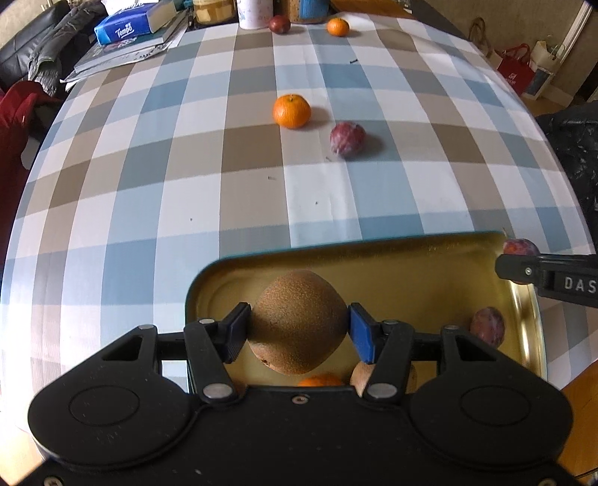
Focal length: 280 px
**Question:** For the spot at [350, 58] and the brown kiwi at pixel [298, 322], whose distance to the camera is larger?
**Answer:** the spot at [350, 58]

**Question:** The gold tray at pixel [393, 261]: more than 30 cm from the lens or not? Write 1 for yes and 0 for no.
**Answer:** 0

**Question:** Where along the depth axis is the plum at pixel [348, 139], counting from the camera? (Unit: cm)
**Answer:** 25.4 cm

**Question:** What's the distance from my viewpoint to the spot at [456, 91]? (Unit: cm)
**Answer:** 34.1 cm

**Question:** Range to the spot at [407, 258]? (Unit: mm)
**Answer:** 236 mm

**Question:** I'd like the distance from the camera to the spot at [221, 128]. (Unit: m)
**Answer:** 0.292 m

